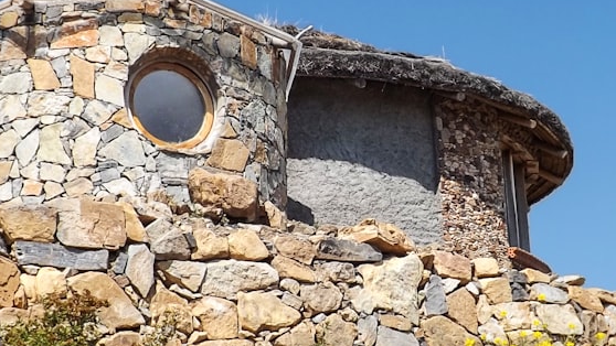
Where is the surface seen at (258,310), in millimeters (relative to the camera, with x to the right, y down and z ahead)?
(-377, 1056, 10814)

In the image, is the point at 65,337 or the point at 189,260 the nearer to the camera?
the point at 65,337

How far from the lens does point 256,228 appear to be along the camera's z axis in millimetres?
11316

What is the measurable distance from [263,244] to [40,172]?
206 centimetres

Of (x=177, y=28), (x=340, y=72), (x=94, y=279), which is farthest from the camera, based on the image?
(x=340, y=72)

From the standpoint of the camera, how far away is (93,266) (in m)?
10.5

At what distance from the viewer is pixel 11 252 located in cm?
1042

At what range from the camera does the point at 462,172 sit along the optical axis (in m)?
15.5

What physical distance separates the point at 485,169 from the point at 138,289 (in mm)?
6117

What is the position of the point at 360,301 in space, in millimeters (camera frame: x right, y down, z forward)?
(417, 1023, 11189)

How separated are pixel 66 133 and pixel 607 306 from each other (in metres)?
4.82

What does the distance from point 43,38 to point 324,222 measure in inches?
158

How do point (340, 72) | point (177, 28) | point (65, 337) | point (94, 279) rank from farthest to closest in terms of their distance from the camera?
point (340, 72) > point (177, 28) > point (94, 279) > point (65, 337)

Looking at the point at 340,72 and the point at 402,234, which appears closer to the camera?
the point at 402,234

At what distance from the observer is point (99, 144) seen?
466 inches

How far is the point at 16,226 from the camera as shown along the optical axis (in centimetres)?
1044

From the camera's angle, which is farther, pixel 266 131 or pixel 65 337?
pixel 266 131

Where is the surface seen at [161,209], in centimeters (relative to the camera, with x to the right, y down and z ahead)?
(-118, 30, 1141)

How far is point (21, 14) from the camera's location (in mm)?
12217

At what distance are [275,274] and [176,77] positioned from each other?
2.33 m

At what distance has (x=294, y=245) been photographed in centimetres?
1123

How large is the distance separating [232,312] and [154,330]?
0.71 meters

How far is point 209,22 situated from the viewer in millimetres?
12506
